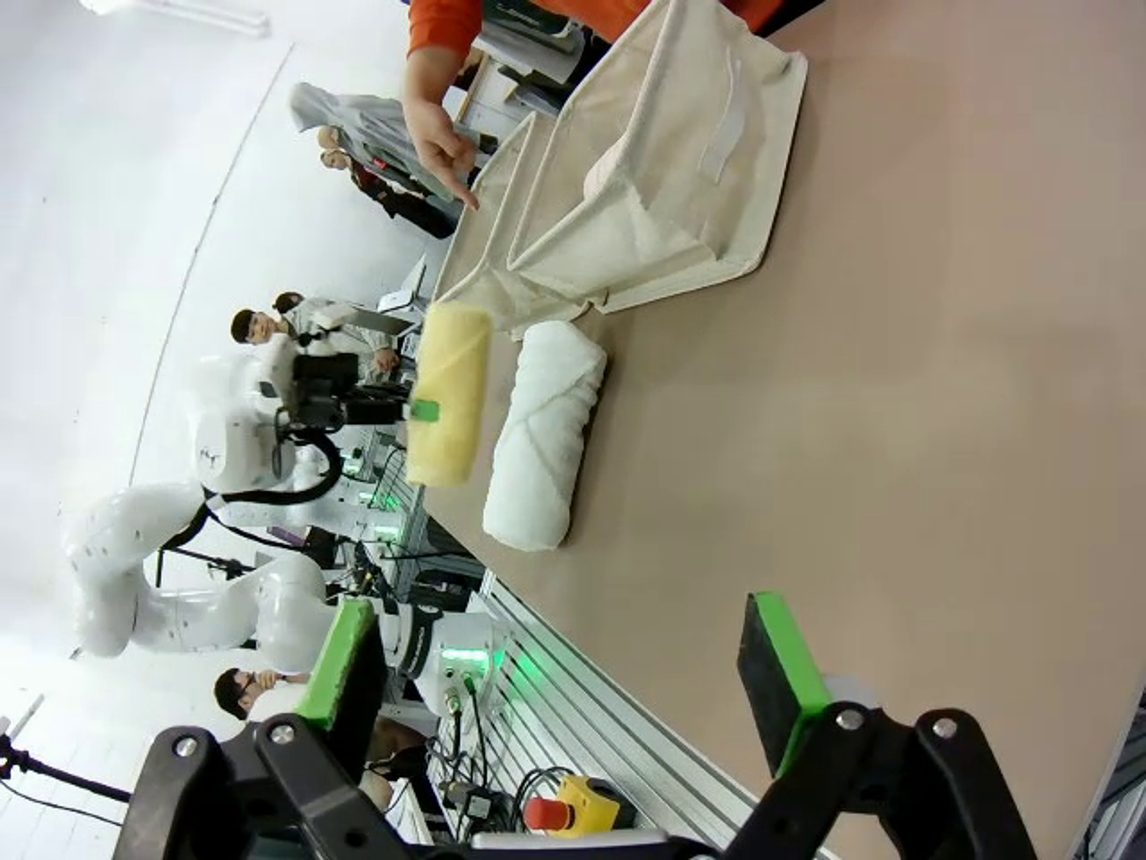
Query: I want to know how far the white towel seen at <548, 439> is from the camera. A rough figure will do.
Result: 59cm
Query: Which one is more distant from the lens: the yellow towel seen at <446, 395> or the baskets?
Result: The yellow towel
Query: Does the white towel seen at <548, 439> measure less than 18cm from side to side?
Result: Yep
Query: The length of the white towel seen at <548, 439> is what? A rough figure will do.
Result: 22cm
